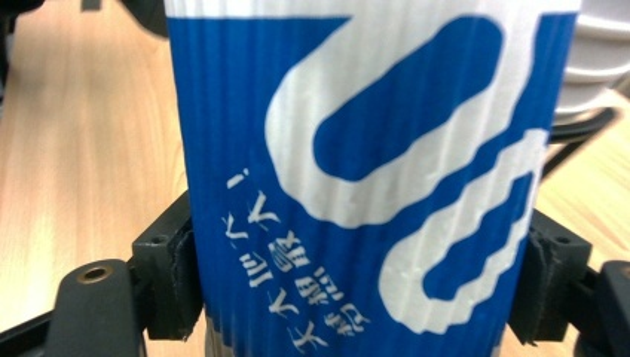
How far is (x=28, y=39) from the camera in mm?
324

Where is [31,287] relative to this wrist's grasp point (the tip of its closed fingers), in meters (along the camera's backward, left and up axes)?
(-0.069, 0.169, -0.056)

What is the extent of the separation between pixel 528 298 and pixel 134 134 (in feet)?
0.91

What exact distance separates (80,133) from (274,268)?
0.903 ft

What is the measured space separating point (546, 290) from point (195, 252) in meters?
0.07

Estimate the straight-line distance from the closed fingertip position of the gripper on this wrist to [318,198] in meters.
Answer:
0.07

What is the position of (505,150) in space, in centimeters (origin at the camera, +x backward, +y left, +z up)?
(-4.5, -2.7, 0.4)

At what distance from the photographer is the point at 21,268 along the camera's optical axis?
0.19 meters

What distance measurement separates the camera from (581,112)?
0.11m

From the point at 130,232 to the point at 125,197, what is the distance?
0.03m

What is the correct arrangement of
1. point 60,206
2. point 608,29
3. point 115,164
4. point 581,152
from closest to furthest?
point 608,29
point 60,206
point 115,164
point 581,152

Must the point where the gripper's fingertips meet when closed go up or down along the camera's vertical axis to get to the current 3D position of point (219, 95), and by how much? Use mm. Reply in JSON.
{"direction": "up", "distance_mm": 18}

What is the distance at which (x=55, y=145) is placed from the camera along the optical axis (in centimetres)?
24.5

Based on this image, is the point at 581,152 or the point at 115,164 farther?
the point at 581,152

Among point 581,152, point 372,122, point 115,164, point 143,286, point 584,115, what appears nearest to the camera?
point 372,122

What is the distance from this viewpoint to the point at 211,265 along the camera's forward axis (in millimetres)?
61

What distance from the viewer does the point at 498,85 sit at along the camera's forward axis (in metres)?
0.04

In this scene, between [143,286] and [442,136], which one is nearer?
[442,136]

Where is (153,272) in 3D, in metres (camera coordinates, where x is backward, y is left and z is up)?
(-0.064, 0.032, -0.019)

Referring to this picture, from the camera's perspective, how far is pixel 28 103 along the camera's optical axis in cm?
26.9

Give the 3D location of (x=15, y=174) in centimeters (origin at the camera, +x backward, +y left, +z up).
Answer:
(-22.5, 20.9, 0.2)

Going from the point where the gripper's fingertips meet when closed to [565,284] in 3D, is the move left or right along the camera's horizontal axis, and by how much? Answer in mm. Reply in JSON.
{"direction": "right", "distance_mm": 41}

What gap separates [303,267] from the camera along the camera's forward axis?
0.05 meters

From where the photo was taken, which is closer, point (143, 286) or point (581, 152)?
point (143, 286)

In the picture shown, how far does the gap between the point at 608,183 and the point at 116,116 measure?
1.398 feet

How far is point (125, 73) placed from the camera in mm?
306
